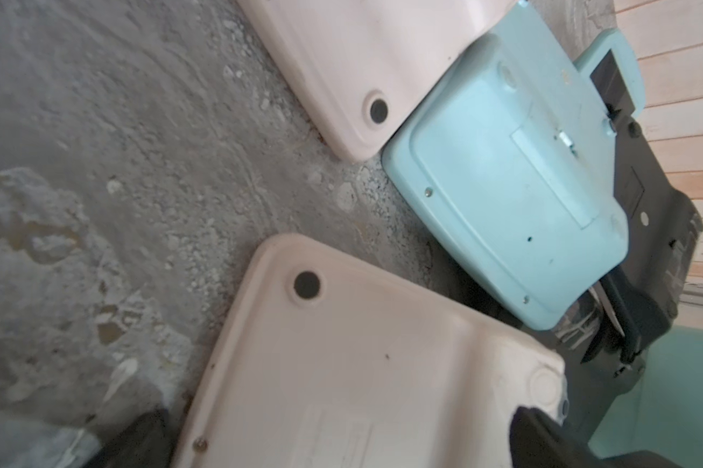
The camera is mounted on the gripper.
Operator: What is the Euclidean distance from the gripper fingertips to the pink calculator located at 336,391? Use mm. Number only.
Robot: 11
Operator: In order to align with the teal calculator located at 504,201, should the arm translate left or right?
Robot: right
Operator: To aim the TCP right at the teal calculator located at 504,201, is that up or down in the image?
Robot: up
